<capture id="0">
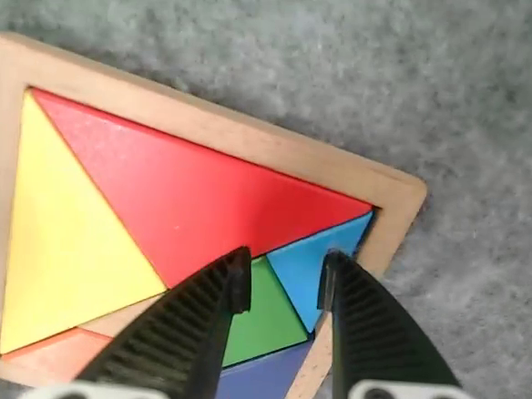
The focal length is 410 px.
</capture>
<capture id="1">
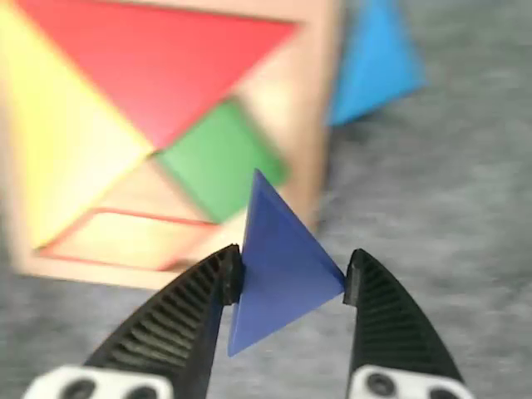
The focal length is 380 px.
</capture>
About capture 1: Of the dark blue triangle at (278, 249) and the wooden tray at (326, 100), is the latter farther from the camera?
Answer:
yes
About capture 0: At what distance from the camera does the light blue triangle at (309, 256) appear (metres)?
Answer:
0.127 metres
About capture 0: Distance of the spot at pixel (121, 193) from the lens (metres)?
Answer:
0.120 metres
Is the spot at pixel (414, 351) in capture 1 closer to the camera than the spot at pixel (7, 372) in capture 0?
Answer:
yes
